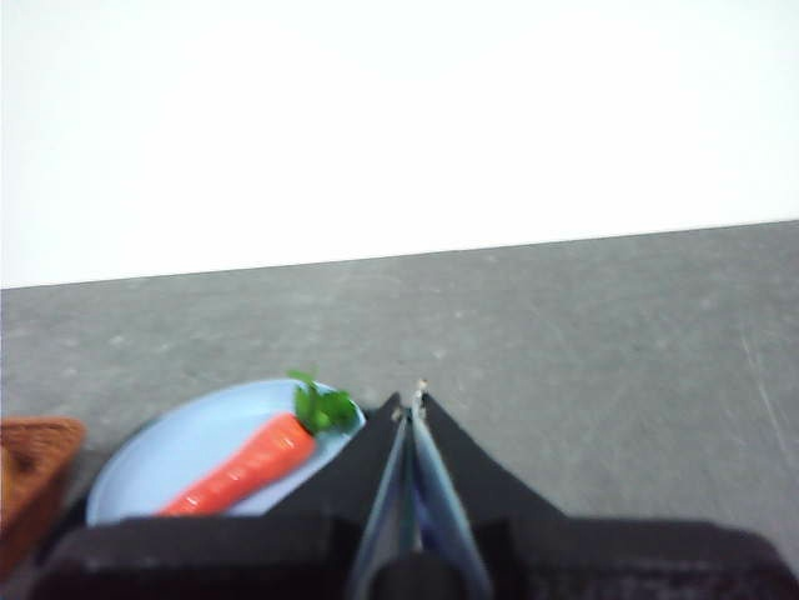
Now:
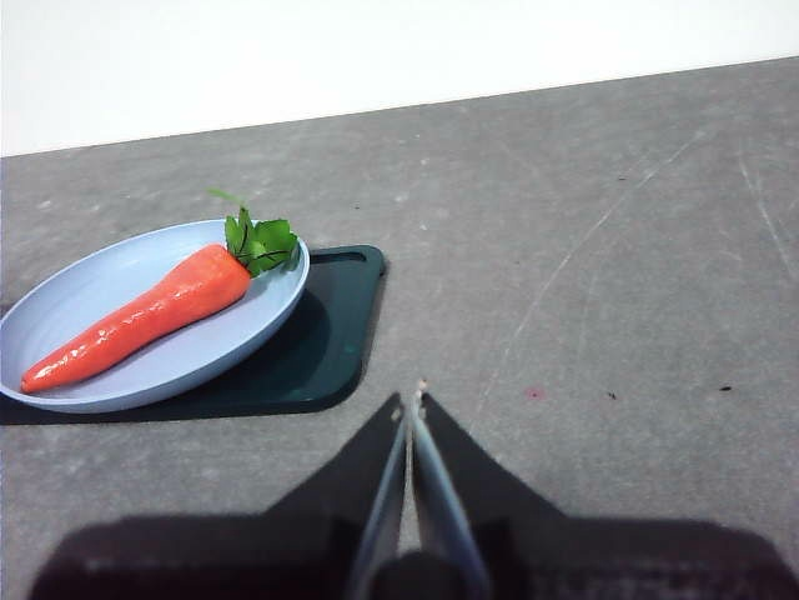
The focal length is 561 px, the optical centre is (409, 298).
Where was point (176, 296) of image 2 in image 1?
[254, 465]
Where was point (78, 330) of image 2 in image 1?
[163, 486]
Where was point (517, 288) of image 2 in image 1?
[548, 461]
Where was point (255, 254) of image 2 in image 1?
[320, 423]
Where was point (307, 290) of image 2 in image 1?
hidden
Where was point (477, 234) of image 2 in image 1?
[510, 399]
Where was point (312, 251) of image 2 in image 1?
[366, 414]
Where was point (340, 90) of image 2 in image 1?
[380, 237]
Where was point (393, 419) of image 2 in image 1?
on the gripper
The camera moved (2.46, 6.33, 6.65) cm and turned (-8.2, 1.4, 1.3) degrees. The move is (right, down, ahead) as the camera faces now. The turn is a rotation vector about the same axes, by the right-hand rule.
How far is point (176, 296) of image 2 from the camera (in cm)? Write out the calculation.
Match in image 1: (254, 465)
Lens distortion: small
Corrected for the turn = (254, 465) rotated by (8.2, -1.4, -1.3) degrees = (247, 385)
Disparity in y = 385 - 296 = 89 px
Pixels from centre = 385 - 298 = 87 px
Depth = (focal length · move down - pixels from centre · move ahead) / disparity = (561 · 6.33 - 87 · 6.65) / 89 = (3551.13 - 578.55) / 89 = 2972.58 / 89 = 33.4 cm
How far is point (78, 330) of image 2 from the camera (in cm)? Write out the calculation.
Match in image 1: (163, 486)
Lens distortion: small
Corrected for the turn = (163, 486) rotated by (8.2, -1.4, -1.3) degrees = (159, 407)
Disparity in x = 159 - 78 = 81 px
Pixels from centre = 159 - 409 = -250 px
Depth = (focal length · move right - pixels from centre · move ahead) / disparity = (561 · 2.46 - (-250) · 6.65) / 81 = (1380.06 - (-1662.5)) / 81 = 3042.56 / 81 = 37.6 cm
